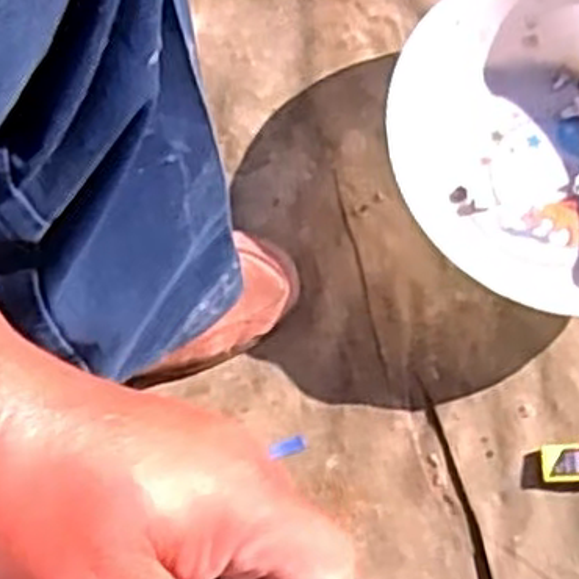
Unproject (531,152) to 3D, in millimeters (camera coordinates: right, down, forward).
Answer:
(174, -98, 747)

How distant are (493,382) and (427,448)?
0.210 feet

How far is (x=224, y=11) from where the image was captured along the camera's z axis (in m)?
0.79

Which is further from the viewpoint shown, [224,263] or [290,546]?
[224,263]

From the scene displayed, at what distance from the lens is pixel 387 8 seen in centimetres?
77.8

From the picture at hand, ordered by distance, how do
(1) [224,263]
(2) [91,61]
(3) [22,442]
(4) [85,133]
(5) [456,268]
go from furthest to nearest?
(5) [456,268]
(1) [224,263]
(4) [85,133]
(2) [91,61]
(3) [22,442]

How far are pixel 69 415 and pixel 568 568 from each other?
0.49 m

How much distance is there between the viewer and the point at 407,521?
0.69 metres

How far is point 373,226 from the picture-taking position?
740 millimetres

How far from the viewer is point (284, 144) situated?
0.76 metres

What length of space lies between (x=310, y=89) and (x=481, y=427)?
10.77 inches

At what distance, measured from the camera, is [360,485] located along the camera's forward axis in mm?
698

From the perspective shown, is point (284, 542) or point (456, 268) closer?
point (284, 542)

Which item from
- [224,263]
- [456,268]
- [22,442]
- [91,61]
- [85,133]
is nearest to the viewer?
[22,442]

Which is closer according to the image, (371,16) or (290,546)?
(290,546)

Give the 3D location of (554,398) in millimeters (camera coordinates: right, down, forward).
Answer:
(183, 75, 705)

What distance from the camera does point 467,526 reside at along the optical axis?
689mm

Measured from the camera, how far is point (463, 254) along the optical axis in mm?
724

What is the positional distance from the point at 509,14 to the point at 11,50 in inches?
18.87

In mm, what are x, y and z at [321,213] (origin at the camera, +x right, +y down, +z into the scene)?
(23, -54, 747)

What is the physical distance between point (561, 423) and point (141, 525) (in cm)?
49.0

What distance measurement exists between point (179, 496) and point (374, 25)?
1.857ft

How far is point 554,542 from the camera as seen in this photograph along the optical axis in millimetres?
681
